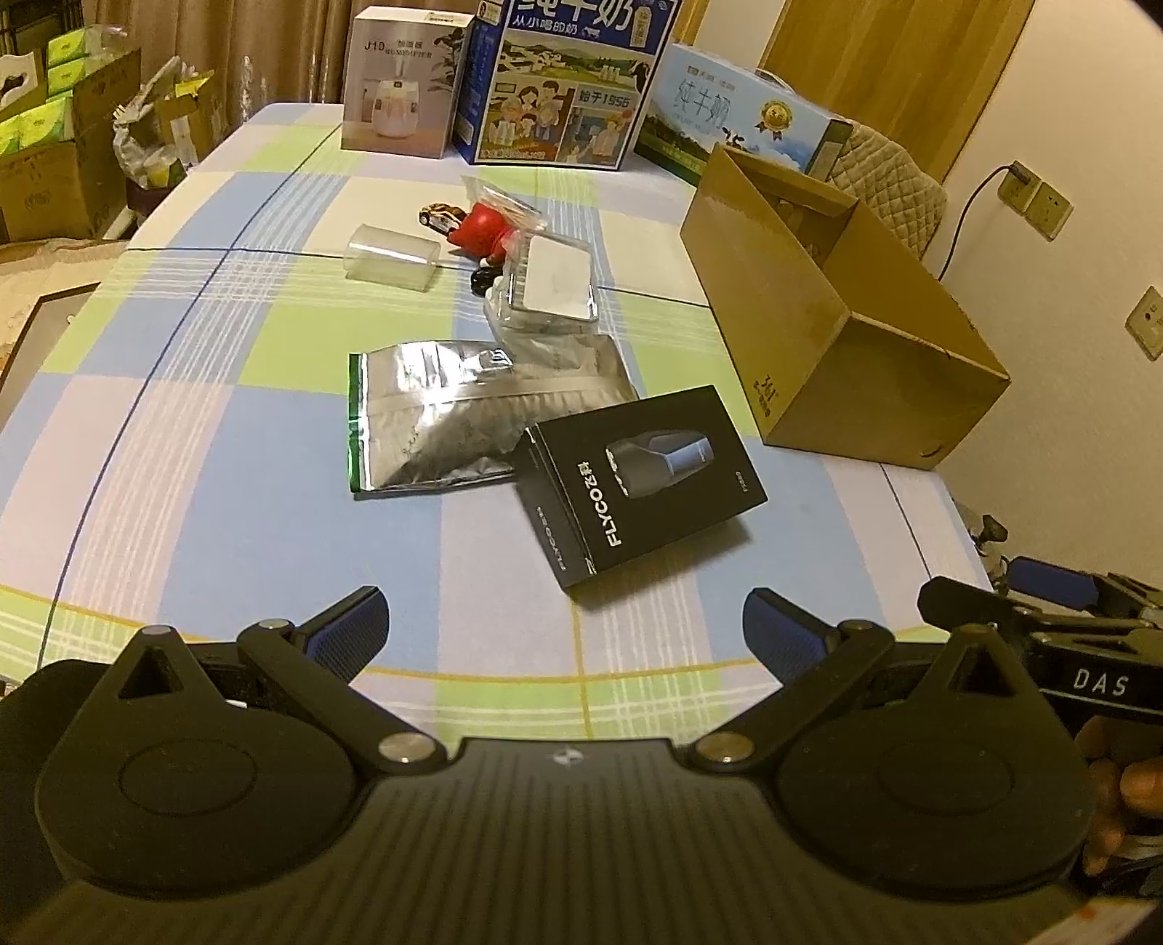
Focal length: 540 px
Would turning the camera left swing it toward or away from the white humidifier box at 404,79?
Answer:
toward
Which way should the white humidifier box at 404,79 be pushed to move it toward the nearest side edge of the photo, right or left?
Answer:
left
